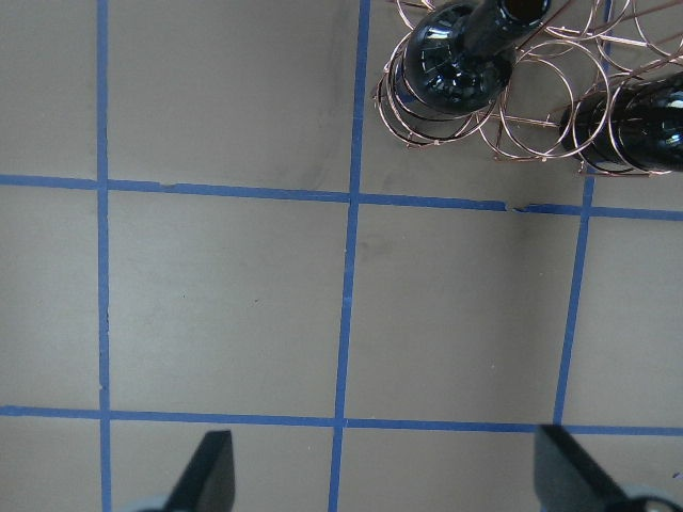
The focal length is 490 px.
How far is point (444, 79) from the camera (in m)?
0.308
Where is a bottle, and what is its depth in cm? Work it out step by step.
Location: (459, 58)
Endpoints: (422, 21), (511, 71)
Span in the image = sqrt((511 - 422)**2 + (71 - 21)**2) = 102 px
Real span ~ 6.5 cm
Depth = focal length * real span / span in the image = 490 * 6.5 / 102 = 31.2 cm
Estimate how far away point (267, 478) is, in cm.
53.2
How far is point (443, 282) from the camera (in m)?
0.506
